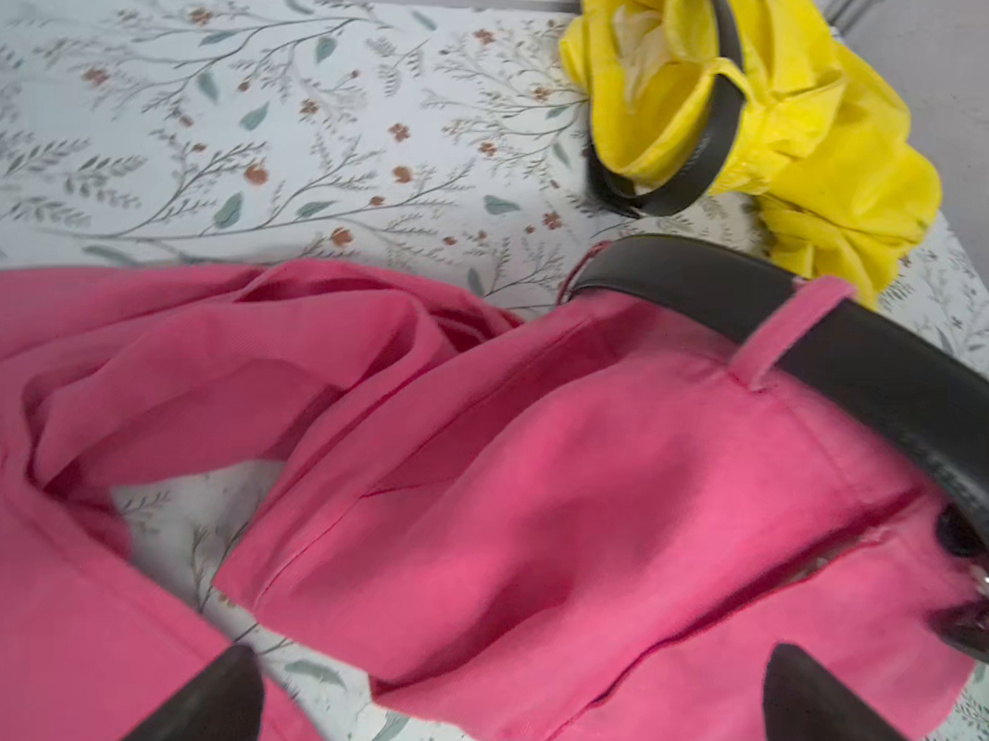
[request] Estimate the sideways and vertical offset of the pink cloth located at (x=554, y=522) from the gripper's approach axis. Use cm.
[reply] right by 1.3, down by 5.7
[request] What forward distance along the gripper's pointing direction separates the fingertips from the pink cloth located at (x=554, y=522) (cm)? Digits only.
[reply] 10.0
